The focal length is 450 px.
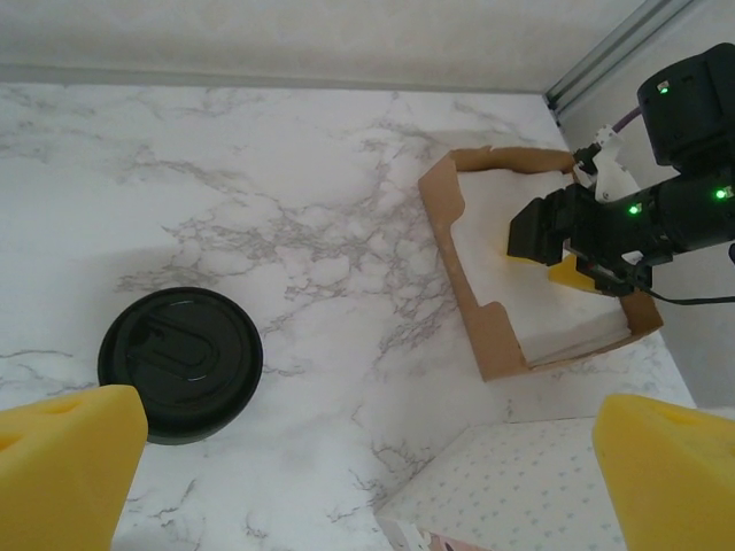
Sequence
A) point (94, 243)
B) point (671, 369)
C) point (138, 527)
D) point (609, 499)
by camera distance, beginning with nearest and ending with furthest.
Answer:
1. point (609, 499)
2. point (138, 527)
3. point (94, 243)
4. point (671, 369)

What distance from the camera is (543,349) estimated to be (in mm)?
425

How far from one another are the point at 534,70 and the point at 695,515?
0.64 metres

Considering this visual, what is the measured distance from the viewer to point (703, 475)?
65 mm

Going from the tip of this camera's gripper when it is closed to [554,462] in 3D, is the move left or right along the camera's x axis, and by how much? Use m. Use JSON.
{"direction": "right", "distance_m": 0.104}

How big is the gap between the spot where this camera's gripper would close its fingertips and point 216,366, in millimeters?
180

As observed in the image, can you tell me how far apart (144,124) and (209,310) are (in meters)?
0.19

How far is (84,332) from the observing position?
0.937ft

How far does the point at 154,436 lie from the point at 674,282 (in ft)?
2.06

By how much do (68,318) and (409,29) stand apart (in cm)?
39.3

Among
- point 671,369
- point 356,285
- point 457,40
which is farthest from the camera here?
point 671,369

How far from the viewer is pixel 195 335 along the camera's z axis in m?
0.26

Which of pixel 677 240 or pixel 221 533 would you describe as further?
pixel 677 240

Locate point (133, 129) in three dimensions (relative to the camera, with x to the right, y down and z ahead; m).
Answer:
(-0.181, -0.113, 0.349)

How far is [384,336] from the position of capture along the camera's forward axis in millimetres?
378

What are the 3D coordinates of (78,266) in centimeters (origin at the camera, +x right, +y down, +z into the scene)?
(-19.2, -0.4, 29.8)

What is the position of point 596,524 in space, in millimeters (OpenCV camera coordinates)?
(97, 106, 188)

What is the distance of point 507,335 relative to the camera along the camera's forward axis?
1.210 ft

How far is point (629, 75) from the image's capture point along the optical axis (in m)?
0.59

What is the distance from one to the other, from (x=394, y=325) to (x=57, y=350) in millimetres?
242

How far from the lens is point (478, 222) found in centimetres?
44.5

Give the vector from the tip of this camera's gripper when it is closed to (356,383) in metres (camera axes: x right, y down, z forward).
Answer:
(-0.008, 0.057, 0.257)

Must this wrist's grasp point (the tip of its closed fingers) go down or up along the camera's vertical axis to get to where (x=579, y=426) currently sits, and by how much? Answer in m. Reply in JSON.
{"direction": "down", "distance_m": 0.063}

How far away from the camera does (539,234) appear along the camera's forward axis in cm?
39.6

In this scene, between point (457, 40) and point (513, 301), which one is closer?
point (513, 301)

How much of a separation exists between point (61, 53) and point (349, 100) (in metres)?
0.25

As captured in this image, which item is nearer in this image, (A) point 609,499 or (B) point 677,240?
(A) point 609,499
